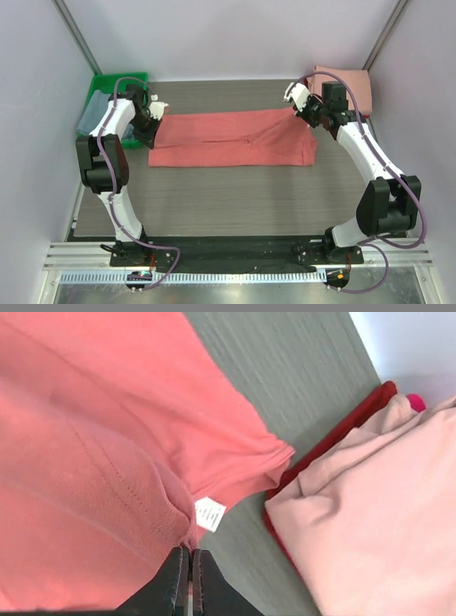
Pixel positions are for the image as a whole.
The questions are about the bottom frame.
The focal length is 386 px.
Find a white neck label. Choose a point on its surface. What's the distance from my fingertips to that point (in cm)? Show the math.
Where the fingertips would meet: at (190, 558), depth ≈ 14.9 cm
White neck label: at (209, 514), depth ≈ 34.8 cm
Ahead = object depth - fingertip depth = 34.8 - 14.9 = 19.9 cm
Right of the fingertips ≈ 1.3 cm
Down from the fingertips ≈ -1.6 cm
Straight-line distance = sqrt(ahead^2 + right^2 + down^2) = sqrt(19.9^2 + 1.3^2 + (-1.6)^2) = 20.0 cm
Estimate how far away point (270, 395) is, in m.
0.37
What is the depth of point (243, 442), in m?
0.35
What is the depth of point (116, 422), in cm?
30.8
